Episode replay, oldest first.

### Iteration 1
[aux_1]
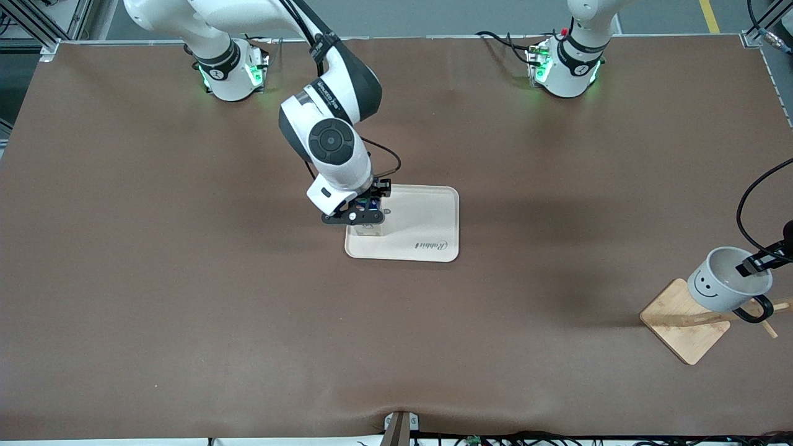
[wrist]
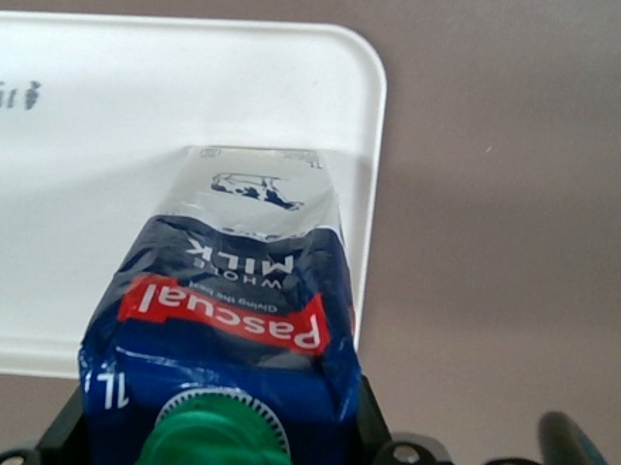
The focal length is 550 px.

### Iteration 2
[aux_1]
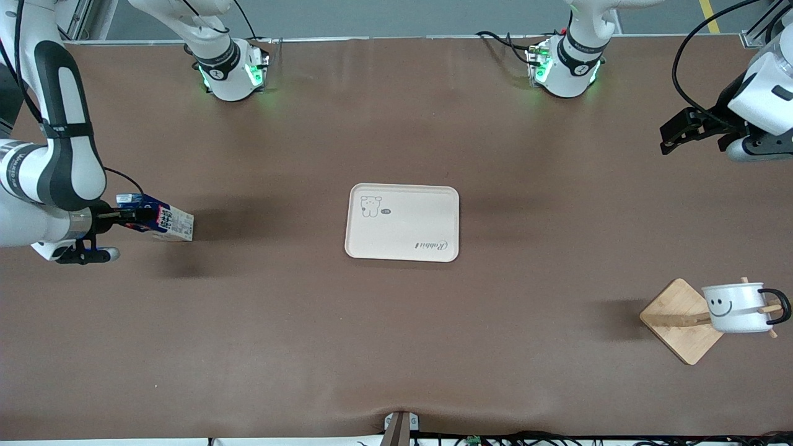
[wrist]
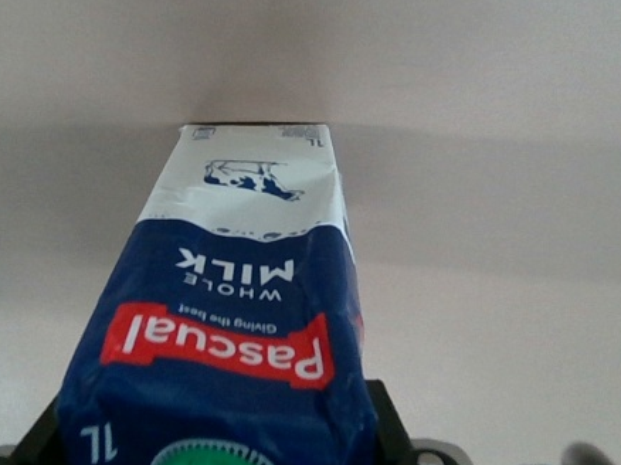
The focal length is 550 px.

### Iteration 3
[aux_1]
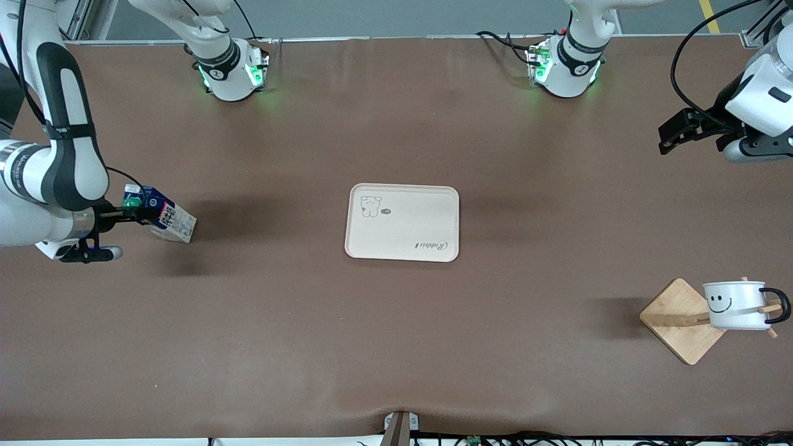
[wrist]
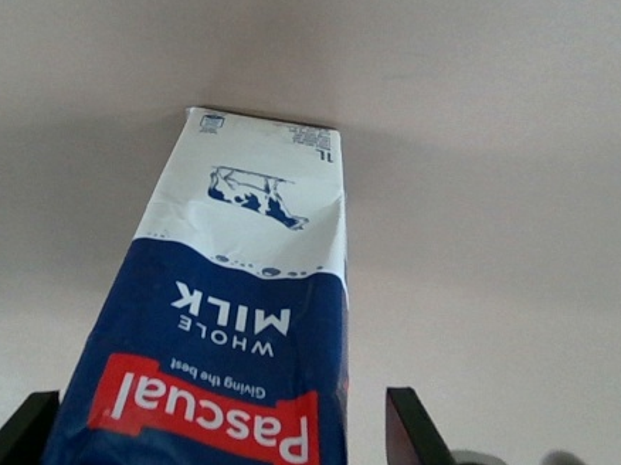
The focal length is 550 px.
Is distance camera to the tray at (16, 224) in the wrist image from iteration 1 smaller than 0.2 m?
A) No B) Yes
A
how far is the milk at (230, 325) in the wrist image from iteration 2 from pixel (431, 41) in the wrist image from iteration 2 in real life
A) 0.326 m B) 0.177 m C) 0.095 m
B
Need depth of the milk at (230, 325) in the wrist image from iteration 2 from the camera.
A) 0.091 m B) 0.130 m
B
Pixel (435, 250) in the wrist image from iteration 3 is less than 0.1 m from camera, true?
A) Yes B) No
B
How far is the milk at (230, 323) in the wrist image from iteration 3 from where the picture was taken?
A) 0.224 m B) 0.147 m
B
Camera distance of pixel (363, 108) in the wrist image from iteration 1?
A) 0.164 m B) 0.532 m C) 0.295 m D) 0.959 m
C
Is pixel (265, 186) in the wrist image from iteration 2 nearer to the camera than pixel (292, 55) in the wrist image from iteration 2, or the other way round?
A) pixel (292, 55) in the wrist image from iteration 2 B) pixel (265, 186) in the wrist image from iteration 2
B
